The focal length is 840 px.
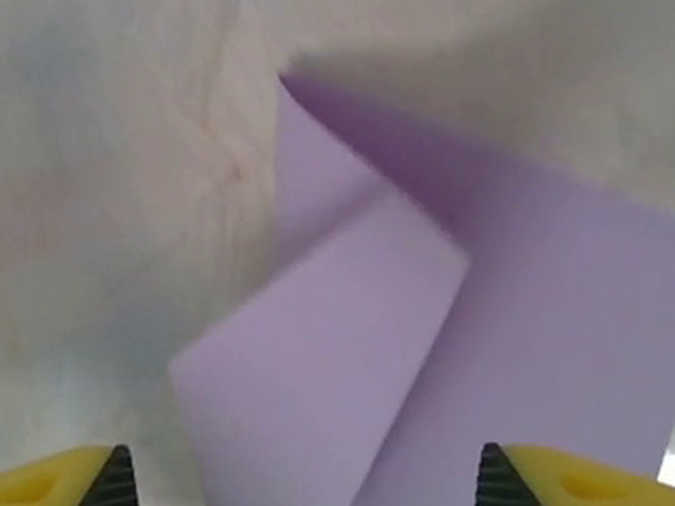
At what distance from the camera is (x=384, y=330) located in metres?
0.183

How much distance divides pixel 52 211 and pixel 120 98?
0.079 metres

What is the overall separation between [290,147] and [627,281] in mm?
82

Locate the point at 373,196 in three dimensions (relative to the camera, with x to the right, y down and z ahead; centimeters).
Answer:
(0.7, -1.2, 17.5)

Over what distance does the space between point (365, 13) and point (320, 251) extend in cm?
5.6

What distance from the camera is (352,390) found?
0.194 m

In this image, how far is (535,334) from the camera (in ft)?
0.510

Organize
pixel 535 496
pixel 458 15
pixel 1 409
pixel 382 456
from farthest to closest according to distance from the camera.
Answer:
pixel 1 409
pixel 382 456
pixel 458 15
pixel 535 496

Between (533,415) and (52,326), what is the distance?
0.747 feet

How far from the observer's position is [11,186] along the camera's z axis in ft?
1.060

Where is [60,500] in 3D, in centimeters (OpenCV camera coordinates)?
(-2.6, 2.3, 7.8)

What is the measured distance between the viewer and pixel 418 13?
0.497 ft

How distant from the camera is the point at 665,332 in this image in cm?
13.6

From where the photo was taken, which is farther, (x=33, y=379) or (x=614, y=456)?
(x=33, y=379)

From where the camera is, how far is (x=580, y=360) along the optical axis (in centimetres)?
15.0

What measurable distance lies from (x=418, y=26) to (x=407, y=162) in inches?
1.06

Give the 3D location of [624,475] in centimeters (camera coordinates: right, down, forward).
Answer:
(2.7, 2.1, 8.4)

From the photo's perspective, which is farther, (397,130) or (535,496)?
(397,130)

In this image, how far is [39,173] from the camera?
300 mm

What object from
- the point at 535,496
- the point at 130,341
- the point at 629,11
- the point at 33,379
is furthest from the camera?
the point at 33,379

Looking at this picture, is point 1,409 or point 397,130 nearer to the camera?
point 397,130

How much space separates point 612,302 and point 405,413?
62mm

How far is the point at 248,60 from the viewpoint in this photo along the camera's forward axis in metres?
0.192
